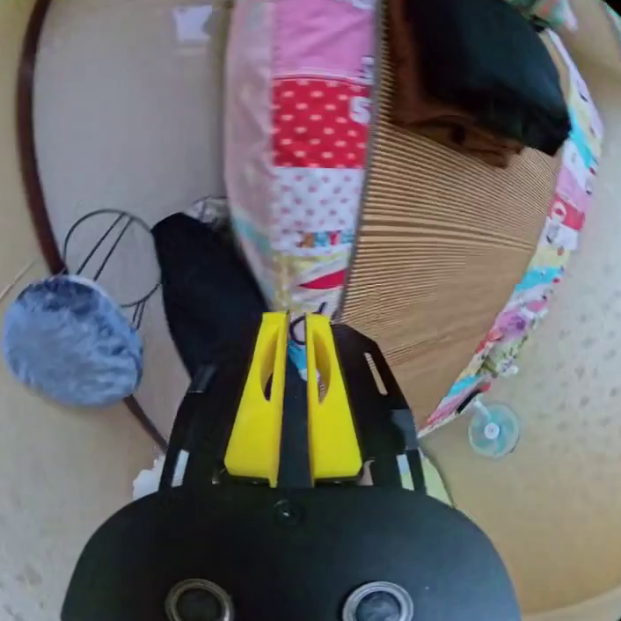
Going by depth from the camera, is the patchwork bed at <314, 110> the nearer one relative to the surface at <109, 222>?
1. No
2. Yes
2. Yes

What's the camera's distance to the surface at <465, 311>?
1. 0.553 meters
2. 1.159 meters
1. 0.553 meters

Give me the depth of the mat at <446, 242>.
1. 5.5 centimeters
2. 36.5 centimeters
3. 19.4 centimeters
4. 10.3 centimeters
2. 36.5 centimeters

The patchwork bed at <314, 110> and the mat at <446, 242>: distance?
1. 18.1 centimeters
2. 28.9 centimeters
2. 28.9 centimeters

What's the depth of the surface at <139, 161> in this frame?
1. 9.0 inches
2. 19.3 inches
2. 19.3 inches

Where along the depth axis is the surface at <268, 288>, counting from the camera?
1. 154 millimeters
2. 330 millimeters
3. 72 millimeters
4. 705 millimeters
2. 330 millimeters

